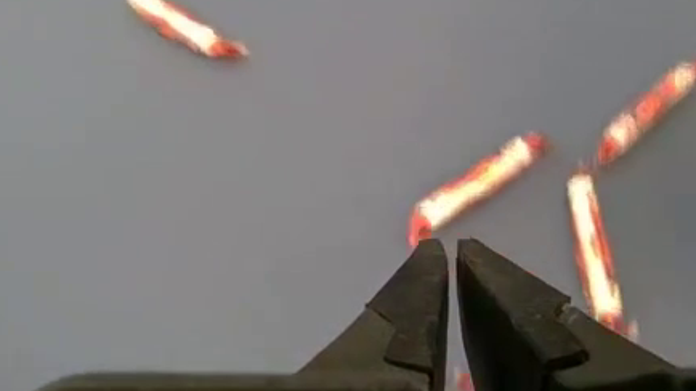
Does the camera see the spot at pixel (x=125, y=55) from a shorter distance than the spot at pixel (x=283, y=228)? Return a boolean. False
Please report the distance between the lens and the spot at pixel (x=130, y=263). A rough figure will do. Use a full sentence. The estimated depth of the spot at pixel (x=130, y=263) from the camera is 24 centimetres.
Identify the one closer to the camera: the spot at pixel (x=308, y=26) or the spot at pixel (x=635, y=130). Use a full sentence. The nearer to the camera, of the spot at pixel (x=308, y=26) and the spot at pixel (x=635, y=130), is the spot at pixel (x=635, y=130).
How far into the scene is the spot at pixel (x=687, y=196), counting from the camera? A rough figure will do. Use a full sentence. The picture puts the spot at pixel (x=687, y=196) at a depth of 24 centimetres.
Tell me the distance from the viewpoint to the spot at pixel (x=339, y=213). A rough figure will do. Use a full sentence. The range from the camera to the spot at pixel (x=339, y=213) is 25 centimetres.
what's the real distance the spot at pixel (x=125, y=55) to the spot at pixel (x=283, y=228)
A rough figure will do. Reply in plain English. Straight-line distance, the spot at pixel (x=125, y=55) to the spot at pixel (x=283, y=228): 13 centimetres.
